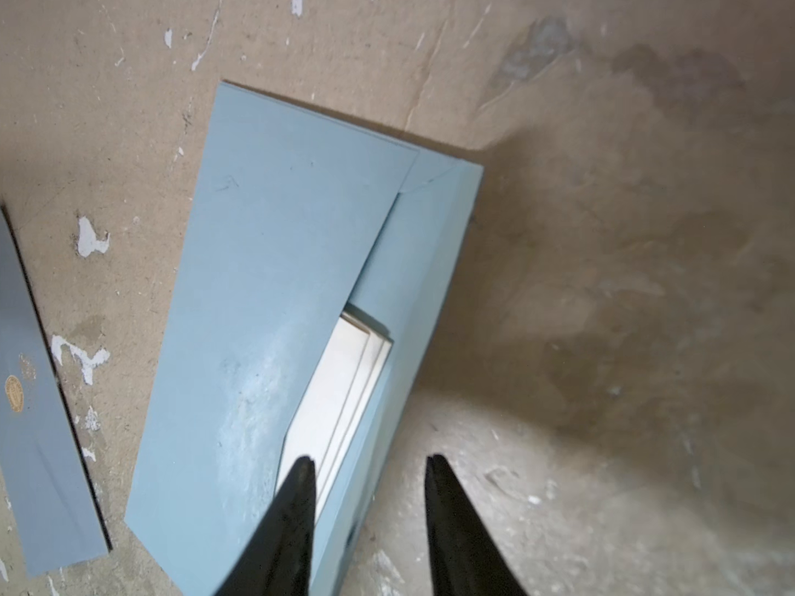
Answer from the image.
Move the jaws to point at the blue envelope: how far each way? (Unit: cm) 1.4 cm to the left, then 4.4 cm up
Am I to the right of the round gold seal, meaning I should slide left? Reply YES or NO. YES
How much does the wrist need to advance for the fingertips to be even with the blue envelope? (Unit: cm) 6.5 cm
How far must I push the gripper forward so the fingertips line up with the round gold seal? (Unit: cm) 12.7 cm
